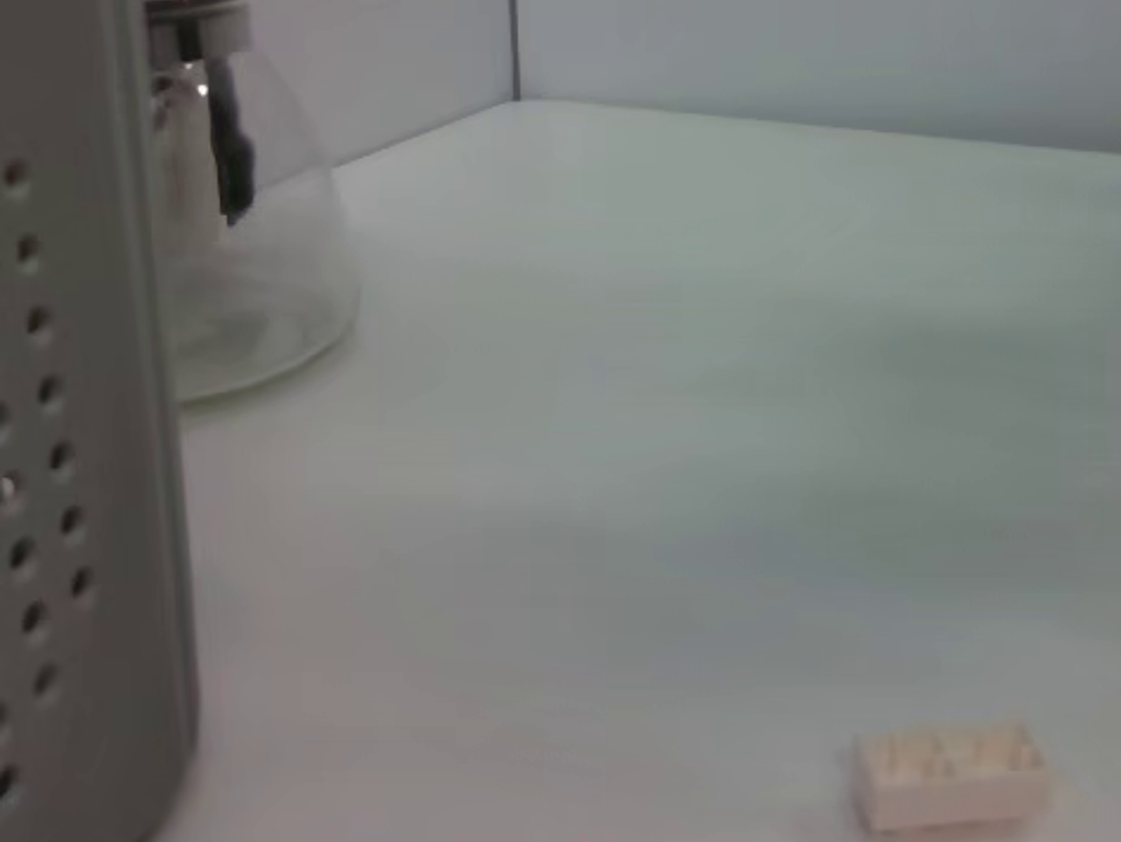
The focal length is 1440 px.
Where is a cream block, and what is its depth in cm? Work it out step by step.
Location: (949, 784)
Endpoints: (855, 786), (1049, 770)
Apparent size = √((1049 − 855)² + (786 − 770)²) = 195 px
Real size ≈ 3.4 cm
Distance = focal length × real size ÷ apparent size = 1440 × 3.4 ÷ 195 = 25.1 cm
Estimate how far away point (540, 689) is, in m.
0.292
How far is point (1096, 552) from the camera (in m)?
0.350
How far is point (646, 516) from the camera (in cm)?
36.0
